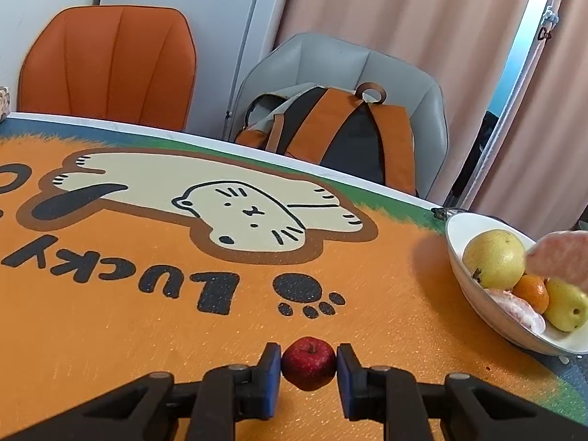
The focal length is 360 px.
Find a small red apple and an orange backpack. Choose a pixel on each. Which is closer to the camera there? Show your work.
Small red apple: pixel (308, 362), depth: about 13.8 cm
Orange backpack: pixel (338, 128), depth: about 65.8 cm
Depths: 13.8 < 65.8
Closer: small red apple
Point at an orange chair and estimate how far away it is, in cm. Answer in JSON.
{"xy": [107, 65], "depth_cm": 71.6}
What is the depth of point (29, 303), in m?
0.18
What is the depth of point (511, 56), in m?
1.21
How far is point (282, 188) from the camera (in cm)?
37.9
